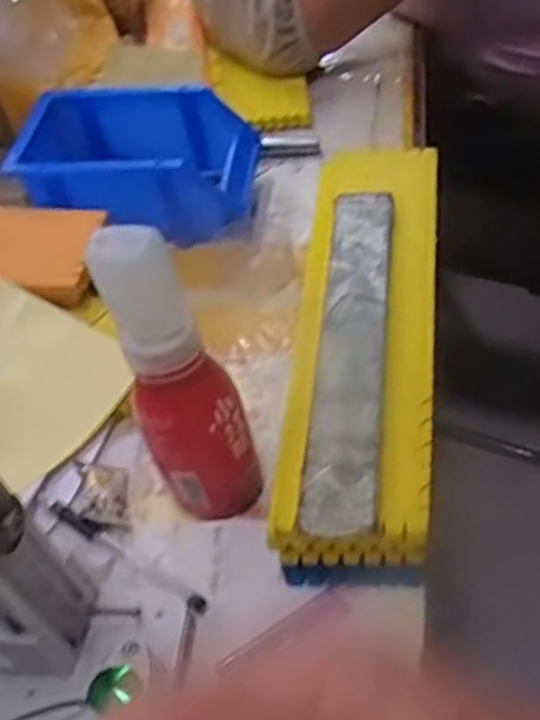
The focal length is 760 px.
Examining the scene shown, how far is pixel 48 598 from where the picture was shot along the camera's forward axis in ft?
1.255

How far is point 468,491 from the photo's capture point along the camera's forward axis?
4.513ft

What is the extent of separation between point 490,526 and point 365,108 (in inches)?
33.27

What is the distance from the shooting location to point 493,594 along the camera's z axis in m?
1.298

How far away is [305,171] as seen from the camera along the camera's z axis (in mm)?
738

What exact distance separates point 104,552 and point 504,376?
3.815 ft

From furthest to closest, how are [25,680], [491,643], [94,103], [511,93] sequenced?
1. [491,643]
2. [511,93]
3. [94,103]
4. [25,680]

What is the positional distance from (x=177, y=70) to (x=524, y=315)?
100.0 cm

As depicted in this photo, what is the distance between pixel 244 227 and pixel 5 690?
398 mm

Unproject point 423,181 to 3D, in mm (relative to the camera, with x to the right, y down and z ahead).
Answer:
(120, -134, 587)

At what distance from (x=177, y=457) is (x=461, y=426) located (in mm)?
1109

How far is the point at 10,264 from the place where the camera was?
606 millimetres

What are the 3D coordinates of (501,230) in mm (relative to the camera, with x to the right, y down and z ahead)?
(325, -177, 1043)

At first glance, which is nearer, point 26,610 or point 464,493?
point 26,610

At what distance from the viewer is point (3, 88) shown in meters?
0.722

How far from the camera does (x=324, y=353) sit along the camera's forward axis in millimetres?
459

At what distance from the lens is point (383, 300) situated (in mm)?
489

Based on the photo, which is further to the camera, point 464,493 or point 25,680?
point 464,493

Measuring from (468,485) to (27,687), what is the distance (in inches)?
43.46

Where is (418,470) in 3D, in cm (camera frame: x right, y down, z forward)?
(8.2, 6.1, 40.2)

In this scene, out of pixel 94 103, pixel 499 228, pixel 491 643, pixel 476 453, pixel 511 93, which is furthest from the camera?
pixel 476 453

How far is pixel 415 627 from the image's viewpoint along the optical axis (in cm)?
39.6

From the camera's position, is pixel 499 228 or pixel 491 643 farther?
pixel 491 643
